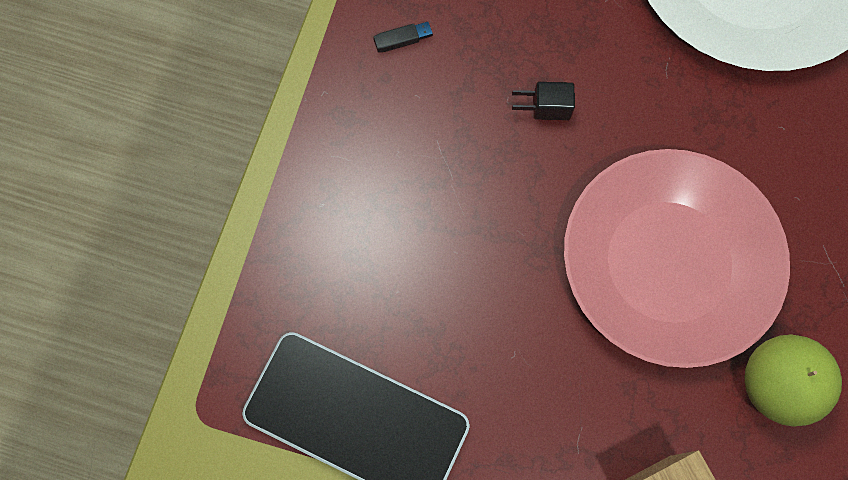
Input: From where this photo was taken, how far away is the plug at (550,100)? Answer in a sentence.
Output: The photo places the plug at (550,100) at a depth of 73 cm.
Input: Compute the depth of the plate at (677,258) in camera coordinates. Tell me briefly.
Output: The depth of the plate at (677,258) is 72 cm.
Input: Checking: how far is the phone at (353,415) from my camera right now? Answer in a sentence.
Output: The range from the camera to the phone at (353,415) is 68 cm.
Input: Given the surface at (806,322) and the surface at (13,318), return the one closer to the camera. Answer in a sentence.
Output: Between the surface at (806,322) and the surface at (13,318), the lens is nearest to the surface at (806,322).
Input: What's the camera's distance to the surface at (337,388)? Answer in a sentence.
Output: From the lens, the surface at (337,388) is about 69 cm away.
